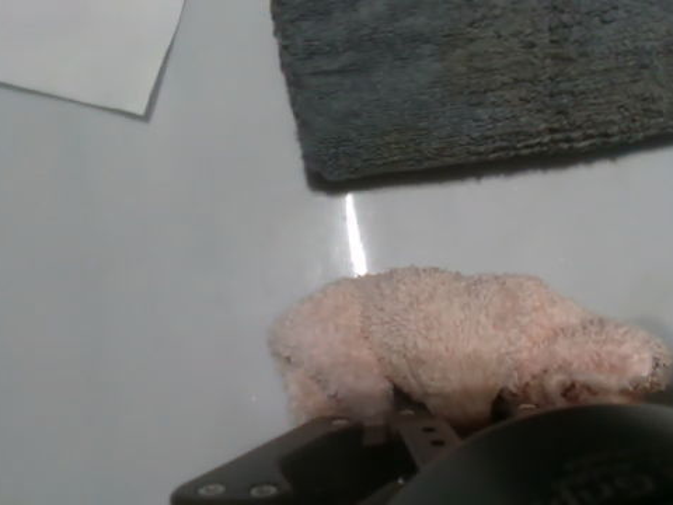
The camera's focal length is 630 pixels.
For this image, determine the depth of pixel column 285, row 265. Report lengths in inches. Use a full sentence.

The distance from the camera to pixel column 285, row 265 is 9.3 inches.

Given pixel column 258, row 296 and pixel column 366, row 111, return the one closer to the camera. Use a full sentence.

Between pixel column 258, row 296 and pixel column 366, row 111, the one closer to the camera is pixel column 366, row 111.

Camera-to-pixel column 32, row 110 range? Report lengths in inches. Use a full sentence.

The distance between the lens and pixel column 32, row 110 is 9.6 inches.

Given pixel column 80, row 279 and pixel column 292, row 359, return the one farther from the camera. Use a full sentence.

Checking pixel column 80, row 279 against pixel column 292, row 359, the farther from the camera turns out to be pixel column 80, row 279.

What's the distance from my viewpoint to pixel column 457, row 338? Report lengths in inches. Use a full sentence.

Pixel column 457, row 338 lies at roughly 5.9 inches from the camera.

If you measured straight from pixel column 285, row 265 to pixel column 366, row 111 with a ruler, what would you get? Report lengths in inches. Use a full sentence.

distance from pixel column 285, row 265 to pixel column 366, row 111 is roughly 2.6 inches

